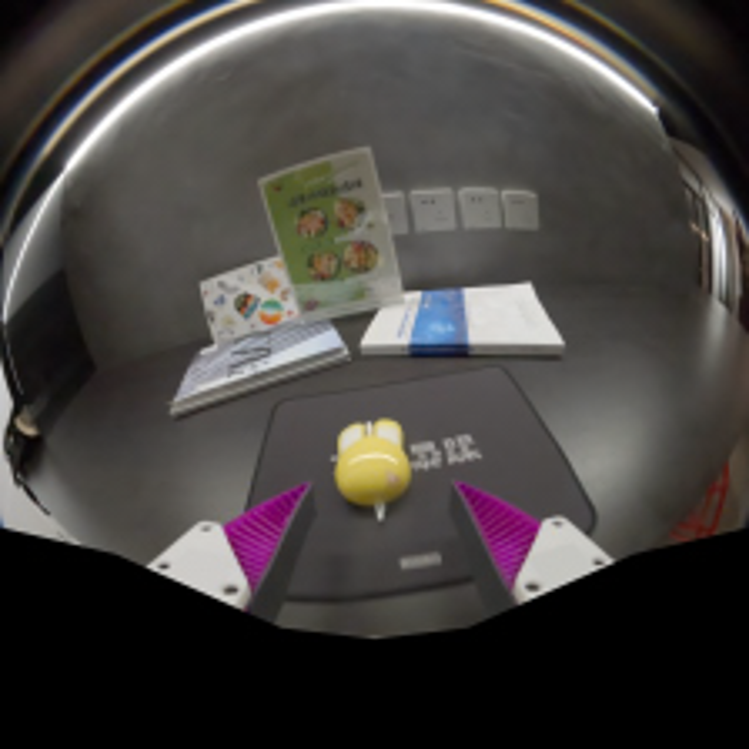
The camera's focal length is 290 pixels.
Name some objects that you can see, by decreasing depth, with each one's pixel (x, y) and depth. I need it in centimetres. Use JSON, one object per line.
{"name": "white patterned card", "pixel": [252, 299], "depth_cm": 58.3}
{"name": "white wall socket", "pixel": [433, 208], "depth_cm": 52.6}
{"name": "white wall socket", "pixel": [479, 208], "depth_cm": 52.1}
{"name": "white wall socket", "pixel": [392, 202], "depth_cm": 52.0}
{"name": "white wall socket", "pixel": [519, 208], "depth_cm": 51.2}
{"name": "green menu sign", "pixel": [329, 225], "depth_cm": 48.0}
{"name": "white book", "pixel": [229, 369], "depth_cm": 45.9}
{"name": "white book", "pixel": [506, 319], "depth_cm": 43.2}
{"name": "black mouse pad", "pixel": [476, 426], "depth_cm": 28.2}
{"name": "yellow computer mouse", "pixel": [372, 459], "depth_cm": 21.2}

